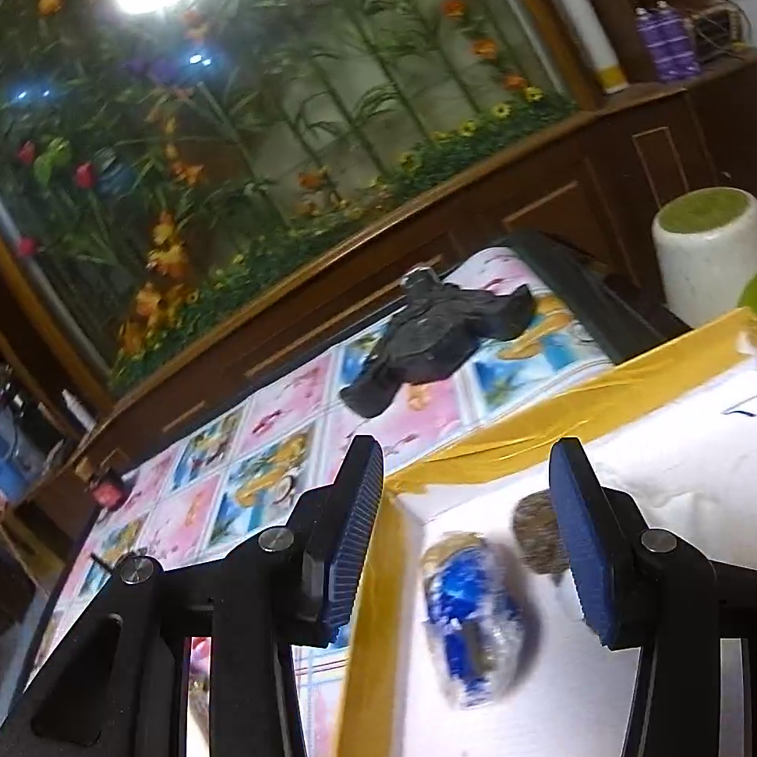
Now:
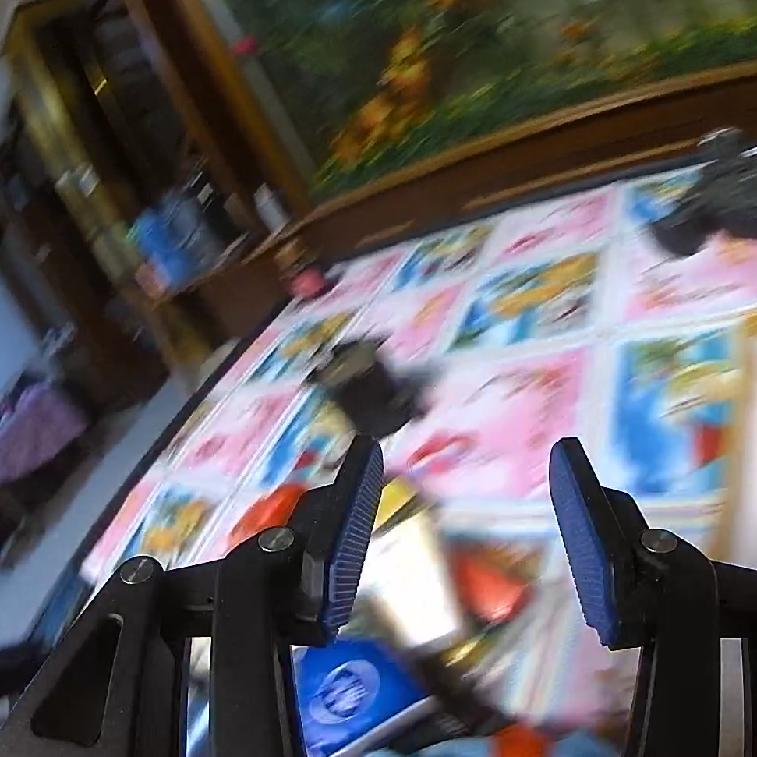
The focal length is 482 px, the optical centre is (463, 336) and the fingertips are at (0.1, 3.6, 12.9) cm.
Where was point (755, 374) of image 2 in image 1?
[405, 530]
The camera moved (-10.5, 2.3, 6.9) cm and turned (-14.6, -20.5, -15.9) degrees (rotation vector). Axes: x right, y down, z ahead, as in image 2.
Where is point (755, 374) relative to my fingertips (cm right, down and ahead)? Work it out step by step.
In image 1: (405, 530)
Lens distortion: too large to triangulate
Estimated depth ≈ 21.8 cm
Right of the camera ≈ 15.3 cm
Down from the camera ≈ 2.0 cm
Offset = (right, down, depth) - fingertips = (15.3, 2.0, 21.8) - (0.1, 3.6, 12.9) = (15.2, -1.6, 8.9) cm
Between the fingers? no
